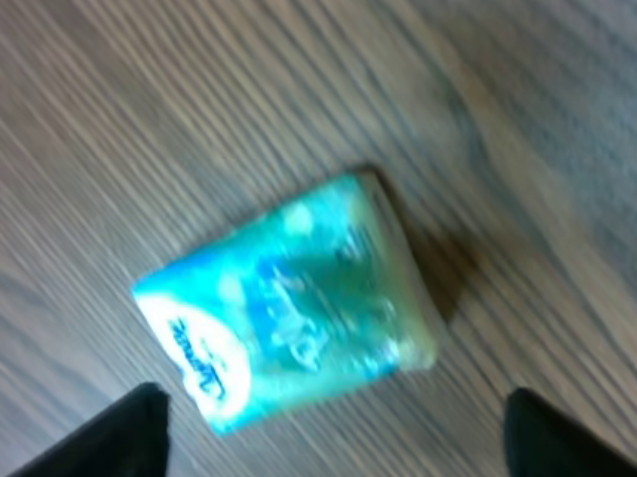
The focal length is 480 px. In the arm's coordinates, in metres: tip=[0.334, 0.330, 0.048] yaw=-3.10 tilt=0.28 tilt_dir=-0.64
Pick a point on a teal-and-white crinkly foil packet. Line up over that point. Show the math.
Teal-and-white crinkly foil packet: pixel (288, 312)
Spot straight below the gripper: (372, 349)
Offset right in the picture ≈ -0.020 m
Offset up in the picture ≈ 0.008 m
Picture right, in the arm's axes = (cos(yaw), sin(yaw)) = (cos(-3.10), sin(-3.10)) = (-0.999, -0.042)
Picture up, in the arm's axes = (-sin(yaw), cos(yaw)) = (0.042, -0.999)
Move = offset right * picture right + offset up * picture up = -0.020 * (-0.999, -0.042) + 0.008 * (0.042, -0.999) = (0.020, -0.007) m
Goal = tip + move = (0.334, 0.330) + (0.020, -0.007) = (0.354, 0.323) m
Length of the move = sqrt(0.020^2 + (-0.007)^2) = 0.021 m
Already lined up (within 0.02 m)? 0.021 >= 0.02, so no
